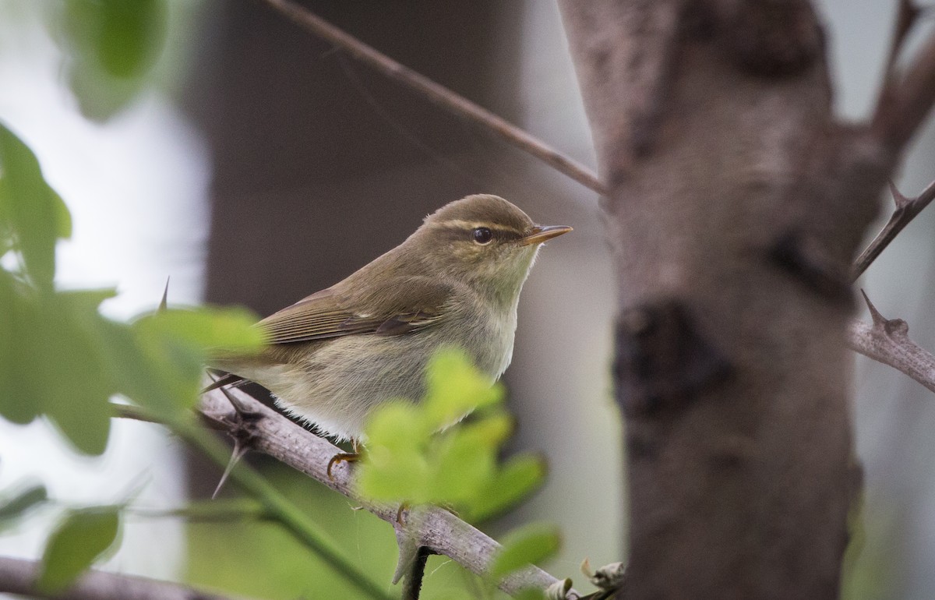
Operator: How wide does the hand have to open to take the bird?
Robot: 40 millimetres.
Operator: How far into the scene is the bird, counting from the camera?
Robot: 347 millimetres.
